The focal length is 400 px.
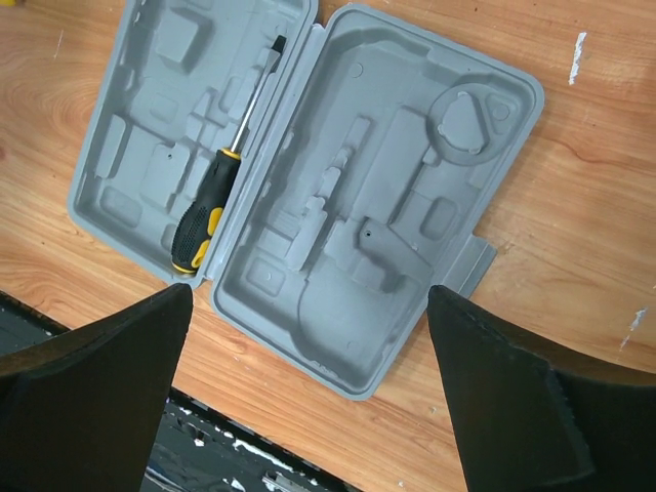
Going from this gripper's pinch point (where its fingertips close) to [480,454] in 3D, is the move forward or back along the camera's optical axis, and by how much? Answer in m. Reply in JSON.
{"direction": "back", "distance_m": 0.048}

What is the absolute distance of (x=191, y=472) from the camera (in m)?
0.308

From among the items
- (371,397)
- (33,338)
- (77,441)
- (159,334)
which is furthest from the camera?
(33,338)

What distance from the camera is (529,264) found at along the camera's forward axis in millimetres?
225

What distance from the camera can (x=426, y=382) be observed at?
250 mm

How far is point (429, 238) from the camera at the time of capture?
0.749 feet

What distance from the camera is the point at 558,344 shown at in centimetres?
9.1

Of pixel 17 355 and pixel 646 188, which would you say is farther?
pixel 646 188

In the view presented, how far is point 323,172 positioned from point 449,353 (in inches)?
5.80

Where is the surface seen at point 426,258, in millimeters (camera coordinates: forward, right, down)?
(230, 59, 9)

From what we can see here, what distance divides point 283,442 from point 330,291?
120 mm

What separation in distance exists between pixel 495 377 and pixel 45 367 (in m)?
0.095

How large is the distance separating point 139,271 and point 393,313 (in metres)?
0.191

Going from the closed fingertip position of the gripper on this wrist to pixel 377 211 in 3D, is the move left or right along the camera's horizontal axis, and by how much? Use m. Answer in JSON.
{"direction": "right", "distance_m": 0.036}

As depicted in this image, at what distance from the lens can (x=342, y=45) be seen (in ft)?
0.741

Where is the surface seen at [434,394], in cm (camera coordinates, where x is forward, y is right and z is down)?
(24.9, 6.8, 9.5)

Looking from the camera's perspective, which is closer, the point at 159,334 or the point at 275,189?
the point at 159,334

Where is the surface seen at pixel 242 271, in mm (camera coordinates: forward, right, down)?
(266, -55, 19)

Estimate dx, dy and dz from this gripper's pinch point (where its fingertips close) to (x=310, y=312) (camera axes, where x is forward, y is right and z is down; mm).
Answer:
(110, -3, 25)

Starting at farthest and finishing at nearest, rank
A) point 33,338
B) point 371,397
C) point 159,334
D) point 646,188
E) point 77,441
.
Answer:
point 33,338, point 371,397, point 646,188, point 159,334, point 77,441

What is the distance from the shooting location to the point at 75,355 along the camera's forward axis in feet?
0.271

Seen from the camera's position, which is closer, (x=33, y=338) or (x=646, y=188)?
(x=646, y=188)

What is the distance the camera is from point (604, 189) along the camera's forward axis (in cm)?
21.0

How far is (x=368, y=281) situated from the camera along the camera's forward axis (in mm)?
231

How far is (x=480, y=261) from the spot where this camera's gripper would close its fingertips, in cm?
9.8

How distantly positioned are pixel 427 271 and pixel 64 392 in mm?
189

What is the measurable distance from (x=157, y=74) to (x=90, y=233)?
0.120 m
